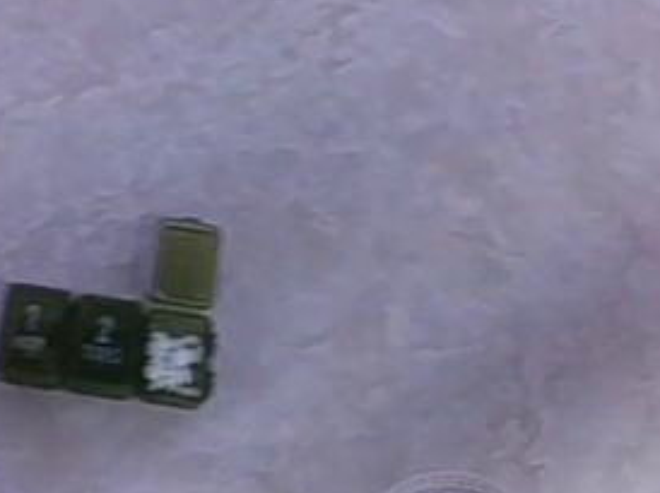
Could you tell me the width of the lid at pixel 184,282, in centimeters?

About 2.6 cm, judging by the image.

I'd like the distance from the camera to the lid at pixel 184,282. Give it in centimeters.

Close to 34.9 cm.

